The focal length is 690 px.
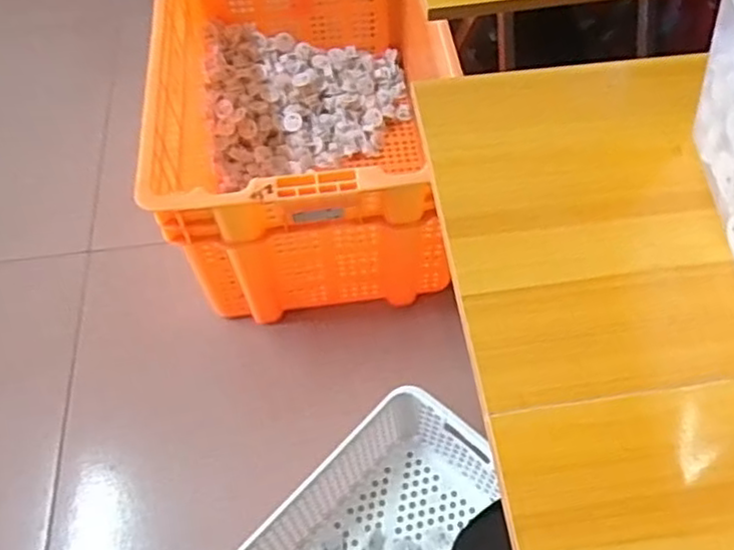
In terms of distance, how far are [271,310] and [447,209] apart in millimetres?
559

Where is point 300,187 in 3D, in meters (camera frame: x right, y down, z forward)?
(-0.073, -0.096, 0.763)

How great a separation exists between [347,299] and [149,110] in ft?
1.238

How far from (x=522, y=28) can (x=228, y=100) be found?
490 mm

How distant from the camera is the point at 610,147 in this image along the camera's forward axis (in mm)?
527

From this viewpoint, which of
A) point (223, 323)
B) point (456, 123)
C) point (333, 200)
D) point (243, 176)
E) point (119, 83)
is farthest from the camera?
point (119, 83)

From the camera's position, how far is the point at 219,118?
1.145 m

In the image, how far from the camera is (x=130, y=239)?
1133mm

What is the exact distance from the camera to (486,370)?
1.392 ft

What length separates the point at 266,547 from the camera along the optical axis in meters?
0.831

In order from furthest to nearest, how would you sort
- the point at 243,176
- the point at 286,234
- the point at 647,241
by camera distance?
the point at 243,176 > the point at 286,234 > the point at 647,241

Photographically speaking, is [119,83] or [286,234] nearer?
[286,234]

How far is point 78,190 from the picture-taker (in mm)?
1170

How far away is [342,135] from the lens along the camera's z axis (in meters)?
1.186

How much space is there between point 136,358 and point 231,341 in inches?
5.21

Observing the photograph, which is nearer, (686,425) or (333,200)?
(686,425)

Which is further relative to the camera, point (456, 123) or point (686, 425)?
point (456, 123)

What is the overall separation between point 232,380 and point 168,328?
128 millimetres

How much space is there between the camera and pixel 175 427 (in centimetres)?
97.0

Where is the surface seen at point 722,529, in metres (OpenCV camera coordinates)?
(0.193, 0.139, 0.371)

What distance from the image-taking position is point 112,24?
1.343m

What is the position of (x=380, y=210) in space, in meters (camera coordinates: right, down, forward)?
(0.017, -0.078, 0.838)

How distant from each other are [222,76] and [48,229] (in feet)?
1.213
